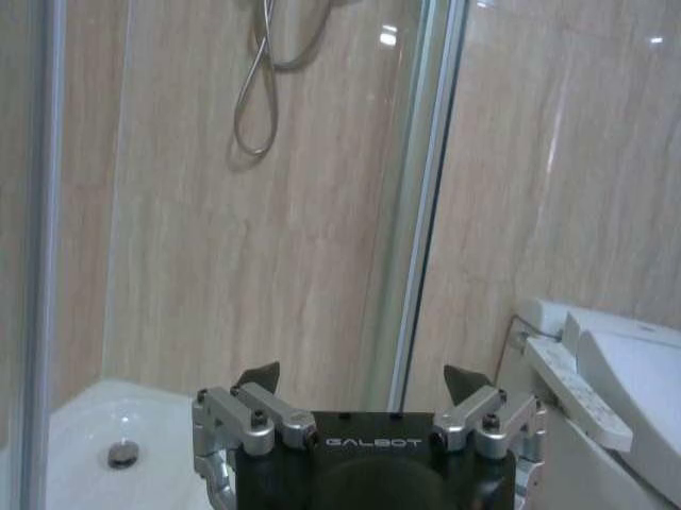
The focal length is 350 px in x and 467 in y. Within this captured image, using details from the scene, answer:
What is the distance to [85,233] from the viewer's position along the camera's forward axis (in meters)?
0.90

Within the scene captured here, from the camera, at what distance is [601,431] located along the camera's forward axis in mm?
595

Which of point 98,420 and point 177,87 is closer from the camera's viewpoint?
point 98,420

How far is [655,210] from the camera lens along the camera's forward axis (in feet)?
3.50

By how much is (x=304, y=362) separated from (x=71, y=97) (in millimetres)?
768

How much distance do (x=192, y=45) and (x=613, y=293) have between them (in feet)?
4.54

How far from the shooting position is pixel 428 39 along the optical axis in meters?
0.96

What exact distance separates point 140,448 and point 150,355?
21.7 centimetres

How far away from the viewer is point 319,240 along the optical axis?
3.319ft

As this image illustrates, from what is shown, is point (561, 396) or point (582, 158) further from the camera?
point (582, 158)

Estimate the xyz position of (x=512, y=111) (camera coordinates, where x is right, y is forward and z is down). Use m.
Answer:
(0.492, 1.023, -0.330)

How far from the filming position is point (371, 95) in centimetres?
100.0

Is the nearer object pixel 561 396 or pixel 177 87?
pixel 561 396

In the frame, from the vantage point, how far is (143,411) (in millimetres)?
946

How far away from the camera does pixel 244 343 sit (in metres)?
1.01

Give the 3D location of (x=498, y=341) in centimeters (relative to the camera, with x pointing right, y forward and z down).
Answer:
(46.7, 106.1, 19.1)

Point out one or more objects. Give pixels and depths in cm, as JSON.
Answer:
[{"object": "shower hose", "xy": [261, 74], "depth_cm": 98.0}]

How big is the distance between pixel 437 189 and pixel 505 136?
1.666ft
